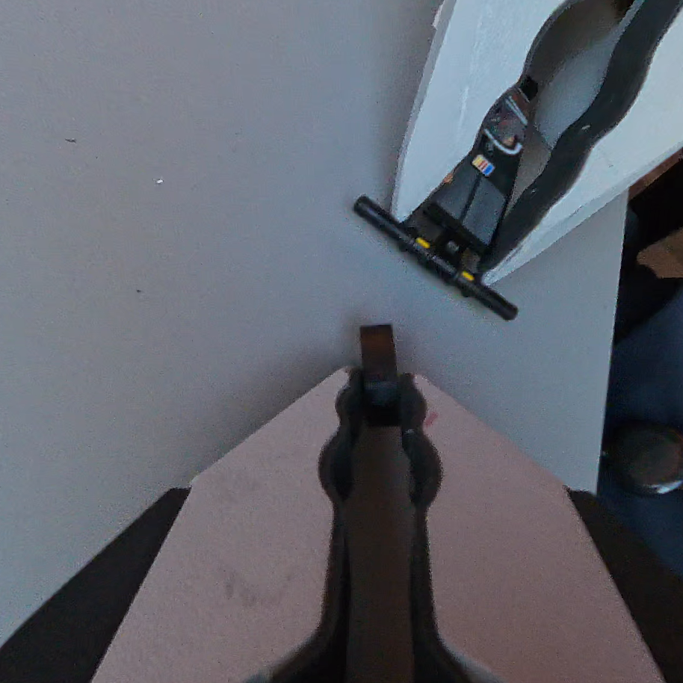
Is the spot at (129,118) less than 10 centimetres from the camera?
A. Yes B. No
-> B
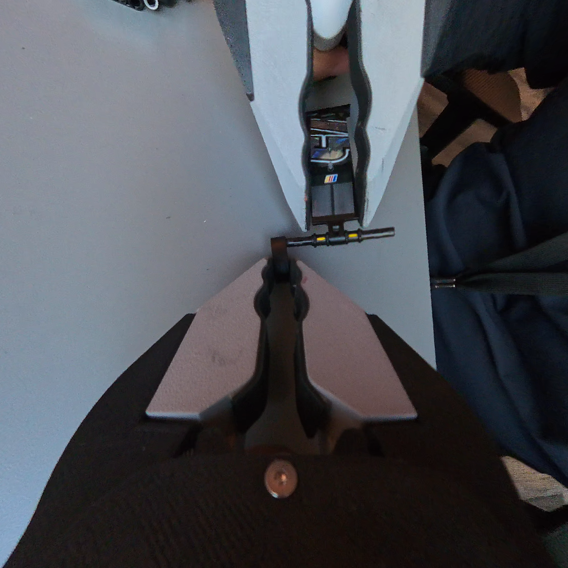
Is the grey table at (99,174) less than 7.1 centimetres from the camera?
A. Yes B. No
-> B
